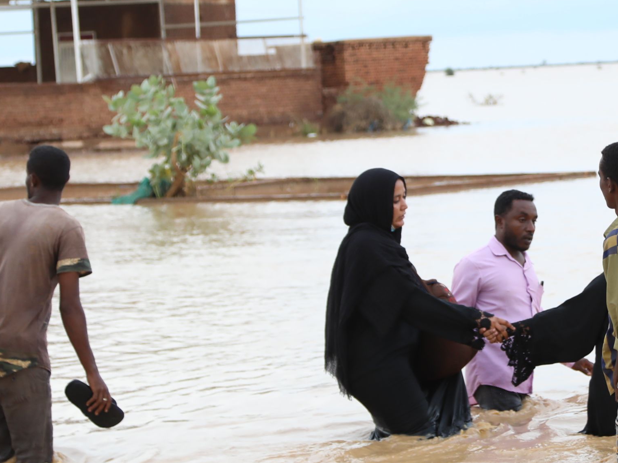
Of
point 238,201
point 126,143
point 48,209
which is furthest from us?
point 126,143

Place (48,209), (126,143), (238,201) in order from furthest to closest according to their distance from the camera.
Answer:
(126,143) > (238,201) > (48,209)

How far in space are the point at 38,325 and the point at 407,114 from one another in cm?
2996

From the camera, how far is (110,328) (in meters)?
11.1

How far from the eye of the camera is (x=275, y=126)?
34.0 meters

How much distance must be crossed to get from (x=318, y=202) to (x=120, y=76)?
40.5 feet

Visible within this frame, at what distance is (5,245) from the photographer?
6192mm

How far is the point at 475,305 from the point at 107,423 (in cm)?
195

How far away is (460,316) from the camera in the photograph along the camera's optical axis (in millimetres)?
6283

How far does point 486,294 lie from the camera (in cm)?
696

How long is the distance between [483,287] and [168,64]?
87.8ft

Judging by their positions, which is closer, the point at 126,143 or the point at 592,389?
the point at 592,389

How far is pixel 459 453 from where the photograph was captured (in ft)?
20.9

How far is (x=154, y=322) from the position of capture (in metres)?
11.2

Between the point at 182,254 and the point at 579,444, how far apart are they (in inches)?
381

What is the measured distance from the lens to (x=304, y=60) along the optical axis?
35284 millimetres

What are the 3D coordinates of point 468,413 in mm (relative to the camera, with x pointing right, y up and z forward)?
(825, -945, 6948)

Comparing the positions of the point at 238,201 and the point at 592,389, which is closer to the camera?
the point at 592,389

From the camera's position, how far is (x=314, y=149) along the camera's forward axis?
31.2 m

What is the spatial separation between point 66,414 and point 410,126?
28882 millimetres

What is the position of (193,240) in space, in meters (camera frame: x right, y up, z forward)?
(-1.39, -0.12, 16.90)

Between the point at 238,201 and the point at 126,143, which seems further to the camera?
the point at 126,143

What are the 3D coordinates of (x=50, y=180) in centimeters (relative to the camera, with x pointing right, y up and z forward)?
(-113, 22, 621)
